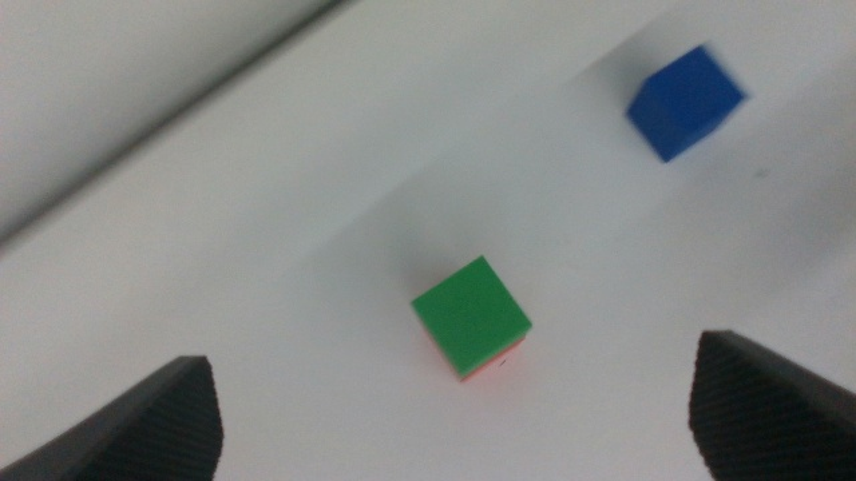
the blue cube seen at 688,98 along-axis offset from fingertips:
31.9 cm
approach-axis distance from fingertips to the green cube seen at 476,322:
18.1 cm
the green cube seen at 476,322 side relative to gripper (left/right):
right
L/R offset from the gripper to the blue cube seen at 688,98:
right 17.3 cm
in-hand camera vertical offset from the tool axis to the blue cube seen at 688,98:
up 1.5 cm
